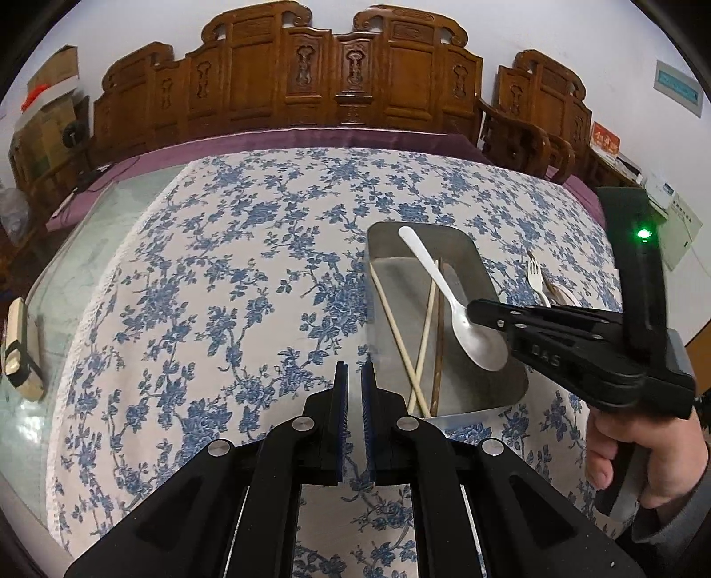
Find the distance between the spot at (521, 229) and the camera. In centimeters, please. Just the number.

40.9

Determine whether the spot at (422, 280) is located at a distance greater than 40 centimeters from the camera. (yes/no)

no

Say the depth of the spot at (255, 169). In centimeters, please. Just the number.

47.7

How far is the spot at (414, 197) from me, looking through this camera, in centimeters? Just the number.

43.1

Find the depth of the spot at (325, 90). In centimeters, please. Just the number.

91.8

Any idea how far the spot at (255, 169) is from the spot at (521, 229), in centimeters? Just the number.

51.9

